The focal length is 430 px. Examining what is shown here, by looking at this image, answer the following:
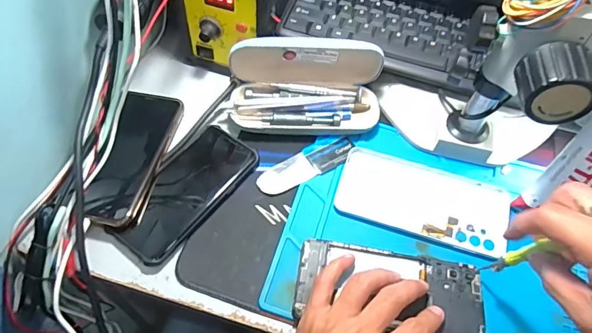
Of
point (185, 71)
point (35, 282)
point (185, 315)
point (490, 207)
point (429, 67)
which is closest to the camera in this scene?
point (35, 282)

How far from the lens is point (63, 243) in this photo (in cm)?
37.2

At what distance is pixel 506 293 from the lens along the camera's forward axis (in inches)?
14.98

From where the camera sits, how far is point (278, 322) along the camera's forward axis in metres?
0.366

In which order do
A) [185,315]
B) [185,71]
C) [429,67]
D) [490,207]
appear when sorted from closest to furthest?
[490,207] < [429,67] < [185,71] < [185,315]

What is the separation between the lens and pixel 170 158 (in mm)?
438

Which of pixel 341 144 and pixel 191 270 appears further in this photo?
pixel 341 144

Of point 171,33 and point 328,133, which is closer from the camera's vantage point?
point 328,133

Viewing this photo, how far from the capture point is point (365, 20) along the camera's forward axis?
49.1 cm

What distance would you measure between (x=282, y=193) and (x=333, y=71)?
150 mm

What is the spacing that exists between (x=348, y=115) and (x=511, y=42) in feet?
0.583

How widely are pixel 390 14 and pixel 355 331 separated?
354 mm

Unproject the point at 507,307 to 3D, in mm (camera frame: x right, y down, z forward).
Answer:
(184, 123, 376)

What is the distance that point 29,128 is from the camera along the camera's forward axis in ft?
1.274

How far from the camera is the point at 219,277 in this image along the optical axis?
382 millimetres

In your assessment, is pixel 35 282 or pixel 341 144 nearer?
pixel 35 282

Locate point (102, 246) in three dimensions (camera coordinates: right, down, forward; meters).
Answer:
(-0.173, 0.071, 0.385)

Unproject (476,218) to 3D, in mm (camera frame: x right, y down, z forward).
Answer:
(176, 50, 419)

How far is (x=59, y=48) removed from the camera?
388 mm

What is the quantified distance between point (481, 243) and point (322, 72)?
0.786 ft

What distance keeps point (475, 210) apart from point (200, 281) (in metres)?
0.270

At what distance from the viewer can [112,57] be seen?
1.152 ft

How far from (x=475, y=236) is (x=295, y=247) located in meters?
0.173
